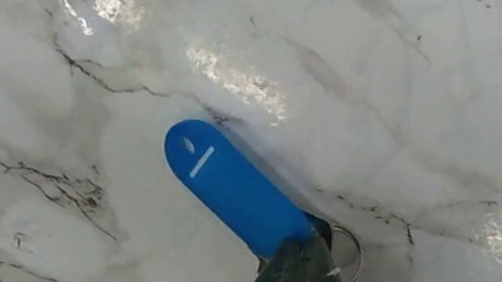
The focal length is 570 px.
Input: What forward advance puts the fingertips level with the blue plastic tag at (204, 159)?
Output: Around 0.7 in to go.
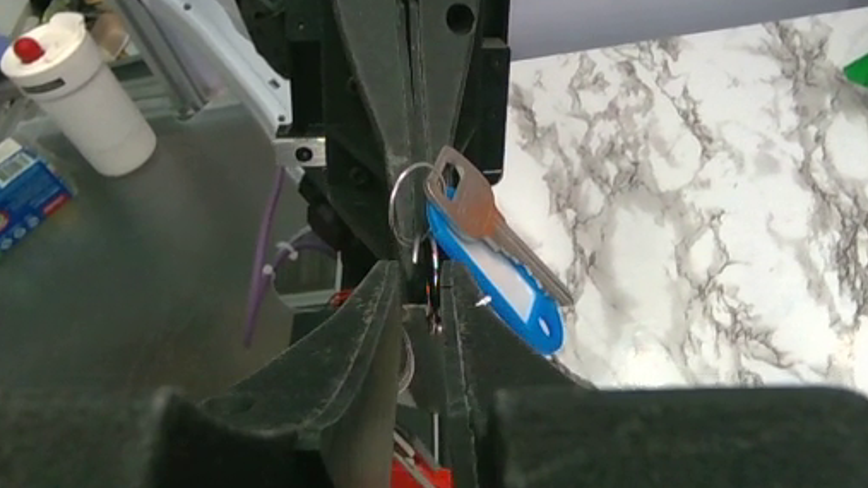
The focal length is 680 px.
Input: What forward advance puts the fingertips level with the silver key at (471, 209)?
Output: Around 0.9 in to go.
